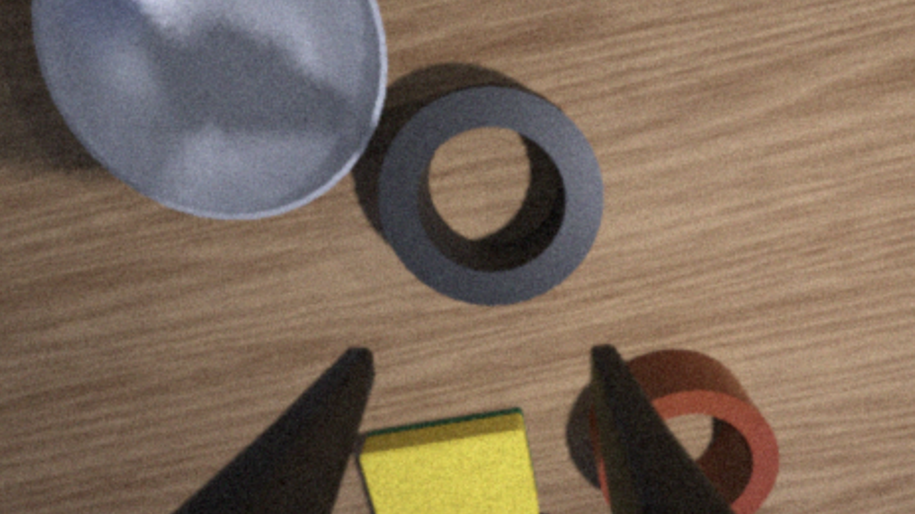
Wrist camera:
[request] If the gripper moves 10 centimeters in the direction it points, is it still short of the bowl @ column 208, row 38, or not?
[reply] Yes.
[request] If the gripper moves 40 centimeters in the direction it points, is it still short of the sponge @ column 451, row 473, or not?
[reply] No.
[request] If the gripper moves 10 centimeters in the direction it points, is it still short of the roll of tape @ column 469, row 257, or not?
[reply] Yes.
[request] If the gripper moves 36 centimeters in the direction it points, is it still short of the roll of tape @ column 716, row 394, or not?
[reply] No.
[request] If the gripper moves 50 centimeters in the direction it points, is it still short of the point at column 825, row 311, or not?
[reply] No.
